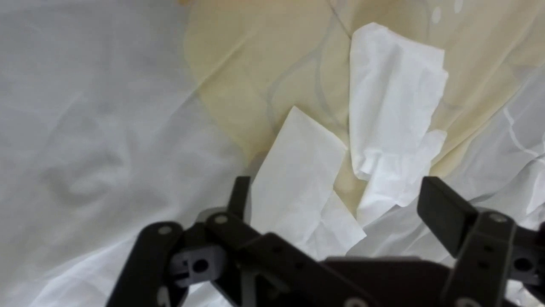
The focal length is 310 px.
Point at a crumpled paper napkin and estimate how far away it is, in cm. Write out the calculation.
Position in the image: (394, 107)
Edges: (396, 204), (399, 35)
Apparent size = sqrt((399 - 396)^2 + (204 - 35)^2) = 169 px
Real size ≈ 13.7 cm
Depth = focal length * real size / apparent size = 310 * 13.7 / 169 = 25.1 cm
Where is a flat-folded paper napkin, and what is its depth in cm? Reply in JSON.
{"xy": [298, 174], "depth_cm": 23.6}
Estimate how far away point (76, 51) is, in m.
0.161
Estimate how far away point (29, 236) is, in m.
0.181
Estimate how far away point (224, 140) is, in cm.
21.7
